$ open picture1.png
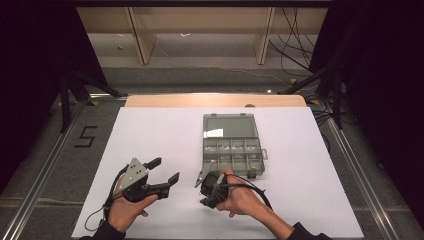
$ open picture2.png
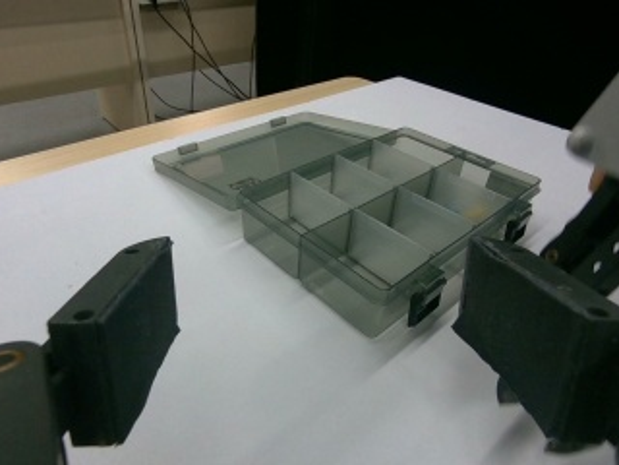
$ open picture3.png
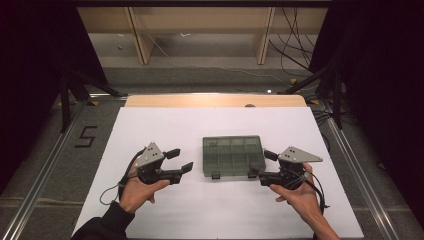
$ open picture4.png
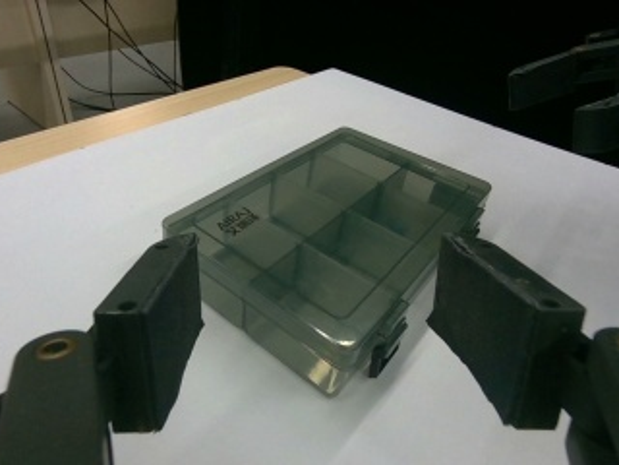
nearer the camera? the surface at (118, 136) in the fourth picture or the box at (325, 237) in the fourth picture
the box at (325, 237) in the fourth picture
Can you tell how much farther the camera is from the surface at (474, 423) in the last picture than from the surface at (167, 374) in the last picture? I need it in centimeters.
14.2 cm
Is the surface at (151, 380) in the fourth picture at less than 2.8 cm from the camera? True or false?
false
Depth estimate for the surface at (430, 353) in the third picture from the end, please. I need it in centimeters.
24.3 cm
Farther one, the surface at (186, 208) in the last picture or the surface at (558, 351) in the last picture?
the surface at (186, 208) in the last picture
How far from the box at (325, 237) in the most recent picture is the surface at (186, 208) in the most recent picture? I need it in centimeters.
8.9 cm
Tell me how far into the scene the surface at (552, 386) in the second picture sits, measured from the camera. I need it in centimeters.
7.6 cm
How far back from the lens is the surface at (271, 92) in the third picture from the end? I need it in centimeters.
162.2 cm
